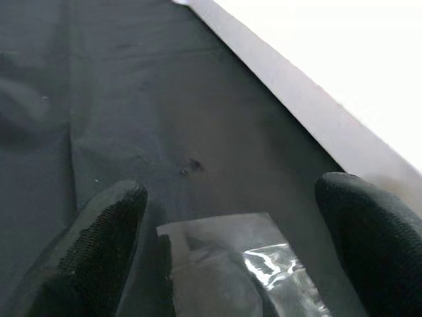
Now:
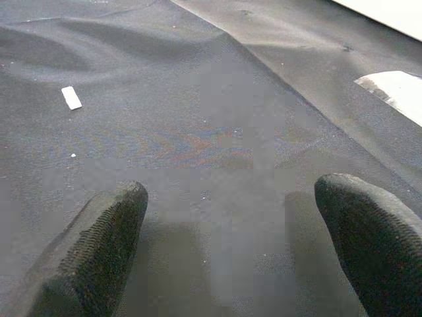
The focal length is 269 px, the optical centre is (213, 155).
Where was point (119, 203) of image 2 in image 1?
on the gripper
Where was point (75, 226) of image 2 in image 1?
on the gripper
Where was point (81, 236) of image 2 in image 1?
on the gripper
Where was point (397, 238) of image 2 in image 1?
on the gripper
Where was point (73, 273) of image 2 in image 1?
on the gripper
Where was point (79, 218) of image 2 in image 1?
on the gripper
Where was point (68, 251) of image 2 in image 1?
on the gripper
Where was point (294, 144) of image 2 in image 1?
hidden
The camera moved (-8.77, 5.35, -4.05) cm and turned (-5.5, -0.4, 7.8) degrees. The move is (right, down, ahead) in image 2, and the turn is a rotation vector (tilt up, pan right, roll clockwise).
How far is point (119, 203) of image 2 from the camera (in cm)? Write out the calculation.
Match in image 1: it moves with the camera, so can't triangulate
Depth by eye ≈ 7.7 cm
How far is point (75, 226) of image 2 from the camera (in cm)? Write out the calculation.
Match in image 1: it moves with the camera, so can't triangulate
Depth by eye ≈ 6.7 cm
